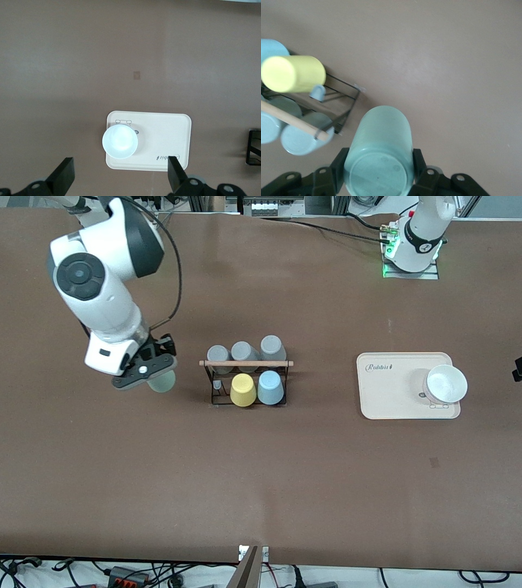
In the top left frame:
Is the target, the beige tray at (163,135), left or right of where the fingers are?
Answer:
right
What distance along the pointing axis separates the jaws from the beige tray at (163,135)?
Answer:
413 mm
